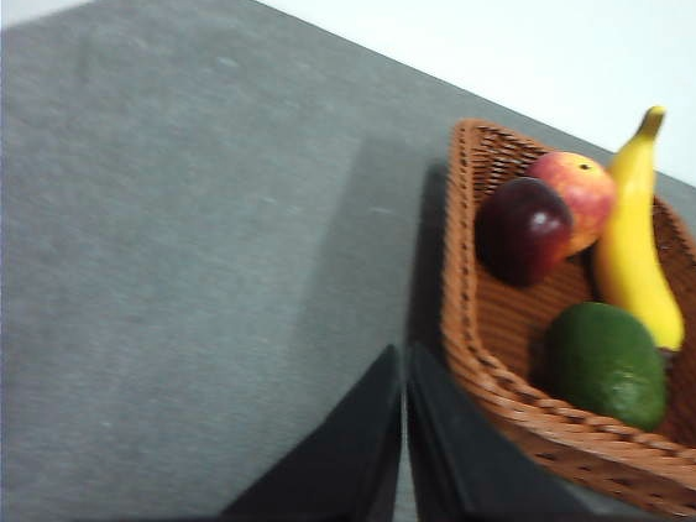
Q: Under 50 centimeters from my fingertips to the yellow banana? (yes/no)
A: yes
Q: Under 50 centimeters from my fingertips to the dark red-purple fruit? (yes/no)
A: yes
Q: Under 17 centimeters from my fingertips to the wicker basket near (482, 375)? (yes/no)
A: yes
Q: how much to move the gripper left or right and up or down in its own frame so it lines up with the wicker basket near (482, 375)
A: 2.9 centimeters to the right, 6.0 centimeters down
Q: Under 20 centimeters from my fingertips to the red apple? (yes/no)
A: no
